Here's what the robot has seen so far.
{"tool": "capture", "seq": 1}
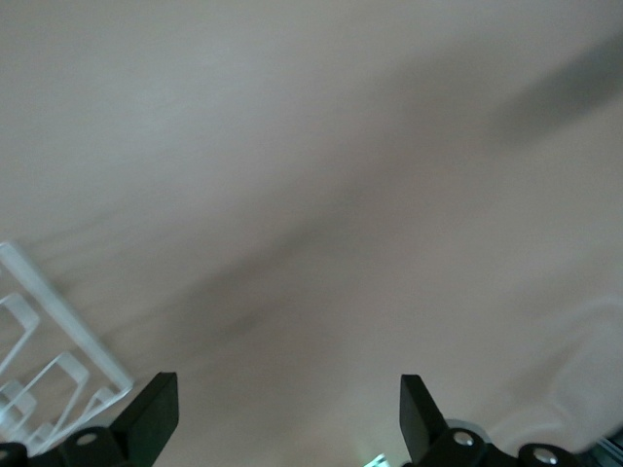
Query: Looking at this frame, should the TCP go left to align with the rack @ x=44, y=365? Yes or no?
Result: yes
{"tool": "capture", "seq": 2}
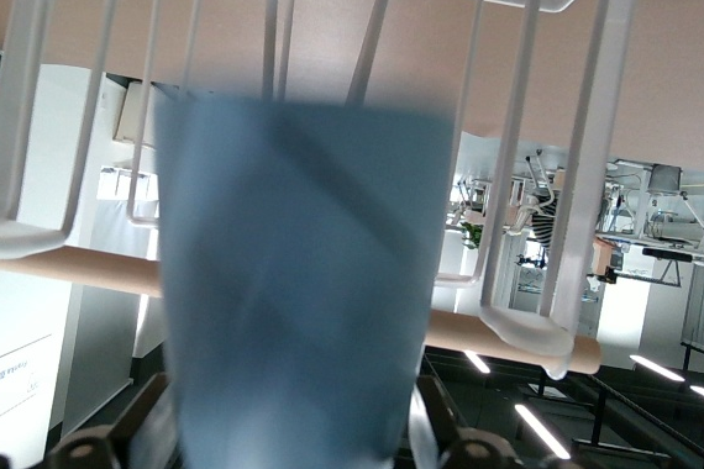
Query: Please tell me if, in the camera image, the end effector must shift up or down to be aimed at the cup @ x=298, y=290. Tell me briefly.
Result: Up from the camera's view.
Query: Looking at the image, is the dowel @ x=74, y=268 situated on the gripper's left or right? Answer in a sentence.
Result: For the dowel @ x=74, y=268, it's left.
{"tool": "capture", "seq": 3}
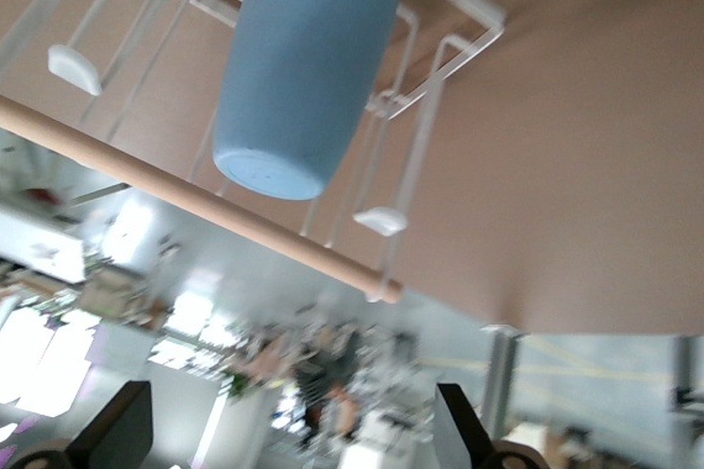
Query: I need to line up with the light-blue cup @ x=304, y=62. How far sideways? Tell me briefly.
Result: From here, 0.001 m to the right.
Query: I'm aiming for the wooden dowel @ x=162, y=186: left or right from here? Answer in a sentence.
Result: Pretty sure it's left.
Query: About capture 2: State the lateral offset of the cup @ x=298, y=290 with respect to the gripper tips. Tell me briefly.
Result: Probably 0.005 m to the right.
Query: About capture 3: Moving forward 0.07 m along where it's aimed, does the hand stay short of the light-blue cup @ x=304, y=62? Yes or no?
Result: no
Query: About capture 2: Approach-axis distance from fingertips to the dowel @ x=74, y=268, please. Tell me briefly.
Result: Roughly 0.014 m ahead of the tips.
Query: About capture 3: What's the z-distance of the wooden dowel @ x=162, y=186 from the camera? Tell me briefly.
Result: About 0.233 m.
